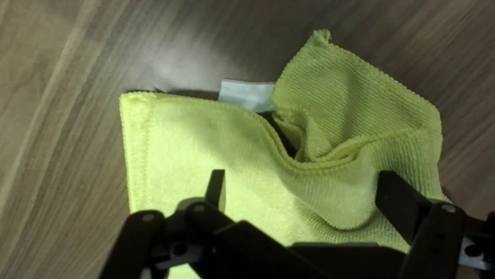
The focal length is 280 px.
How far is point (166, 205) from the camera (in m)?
0.202
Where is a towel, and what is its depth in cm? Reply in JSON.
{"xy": [360, 126], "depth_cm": 15.9}
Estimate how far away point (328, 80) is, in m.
0.163
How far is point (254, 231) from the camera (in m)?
0.093
